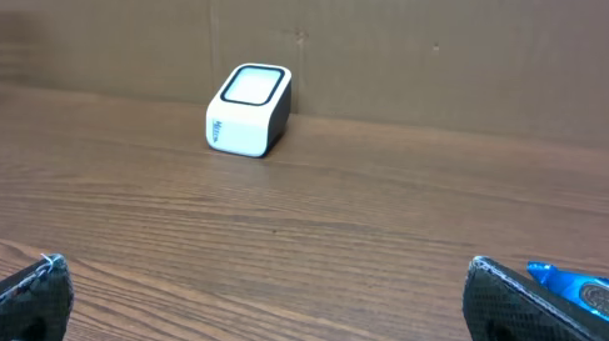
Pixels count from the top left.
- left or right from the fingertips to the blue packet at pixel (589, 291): Right.
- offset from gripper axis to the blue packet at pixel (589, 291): Right: 21.8 cm, down: 14.1 cm.
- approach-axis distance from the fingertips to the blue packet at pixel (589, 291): 13.0 cm.
